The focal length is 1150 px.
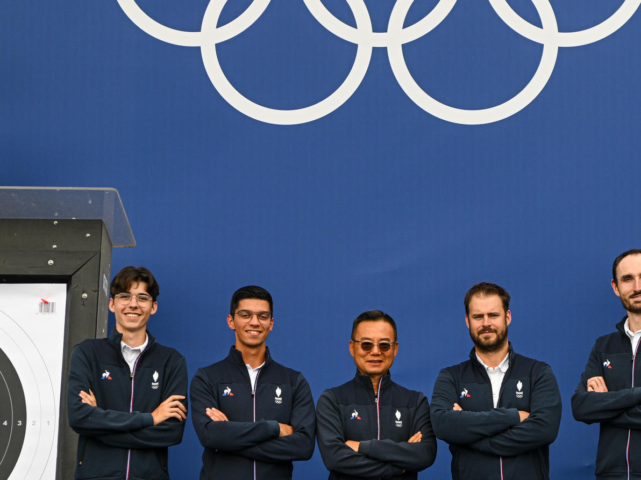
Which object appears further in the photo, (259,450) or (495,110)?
(495,110)

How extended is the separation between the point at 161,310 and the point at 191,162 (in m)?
0.67

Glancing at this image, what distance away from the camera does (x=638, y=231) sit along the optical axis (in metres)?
4.92

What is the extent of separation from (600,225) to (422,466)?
167 cm

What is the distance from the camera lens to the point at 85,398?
3.85m

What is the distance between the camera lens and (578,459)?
15.3ft

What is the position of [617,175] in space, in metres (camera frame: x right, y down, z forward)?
(1.30, -0.29, 4.98)

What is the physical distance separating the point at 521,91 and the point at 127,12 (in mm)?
1791

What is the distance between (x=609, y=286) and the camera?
16.0 ft

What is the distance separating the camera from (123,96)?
5.22 m

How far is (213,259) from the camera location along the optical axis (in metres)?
5.02

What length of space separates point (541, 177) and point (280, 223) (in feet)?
3.80

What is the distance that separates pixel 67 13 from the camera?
532cm

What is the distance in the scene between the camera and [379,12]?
5.22m

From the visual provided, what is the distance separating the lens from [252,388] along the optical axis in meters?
3.94

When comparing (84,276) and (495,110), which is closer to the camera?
(84,276)

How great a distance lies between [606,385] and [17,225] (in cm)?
224

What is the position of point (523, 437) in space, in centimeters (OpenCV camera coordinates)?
(66, 65, 369)

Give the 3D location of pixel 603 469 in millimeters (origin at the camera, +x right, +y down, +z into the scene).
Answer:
(955, 777, 3790)

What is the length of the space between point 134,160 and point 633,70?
2245 mm
